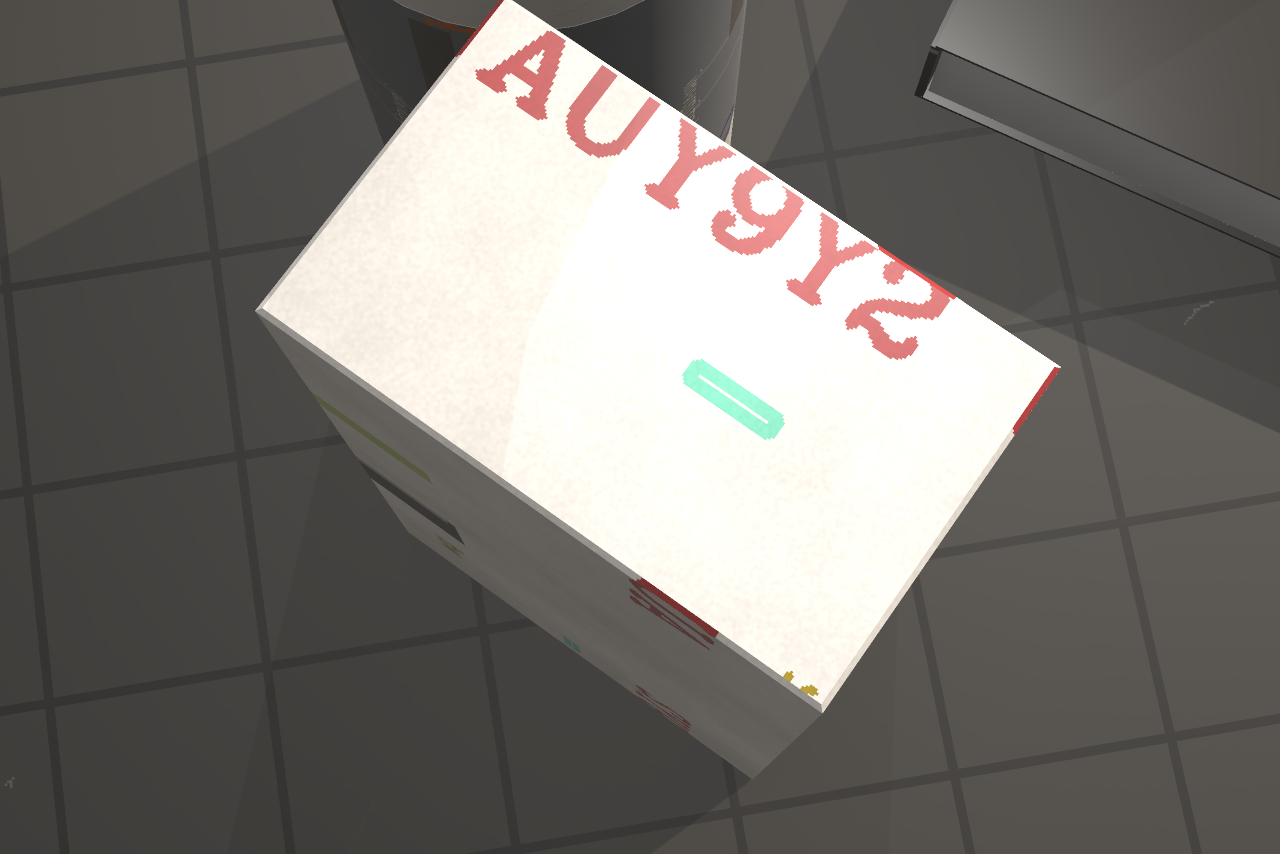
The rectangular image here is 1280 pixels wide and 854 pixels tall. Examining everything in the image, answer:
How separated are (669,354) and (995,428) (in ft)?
0.144

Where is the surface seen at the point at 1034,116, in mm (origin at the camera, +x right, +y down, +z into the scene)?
(88, -69, 443)

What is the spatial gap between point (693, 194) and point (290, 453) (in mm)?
195

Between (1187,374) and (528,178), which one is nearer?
(528,178)

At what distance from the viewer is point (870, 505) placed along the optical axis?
0.258 metres

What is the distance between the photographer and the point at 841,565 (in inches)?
10.09

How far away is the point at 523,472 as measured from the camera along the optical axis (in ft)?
0.851

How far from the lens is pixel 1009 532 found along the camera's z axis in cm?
43.5

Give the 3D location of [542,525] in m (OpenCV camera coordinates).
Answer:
(-0.013, 0.013, 0.269)

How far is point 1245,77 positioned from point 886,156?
0.262ft

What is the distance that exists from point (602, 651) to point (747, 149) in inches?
5.22

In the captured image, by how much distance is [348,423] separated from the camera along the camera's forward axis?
0.315 m

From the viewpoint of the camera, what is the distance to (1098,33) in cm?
42.9

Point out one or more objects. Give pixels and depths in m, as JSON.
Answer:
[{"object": "box", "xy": [646, 385], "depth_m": 0.262}]

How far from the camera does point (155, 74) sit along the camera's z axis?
18.08 inches

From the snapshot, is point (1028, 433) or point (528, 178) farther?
point (1028, 433)

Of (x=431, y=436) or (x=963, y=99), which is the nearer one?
(x=431, y=436)

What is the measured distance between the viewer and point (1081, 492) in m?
0.436
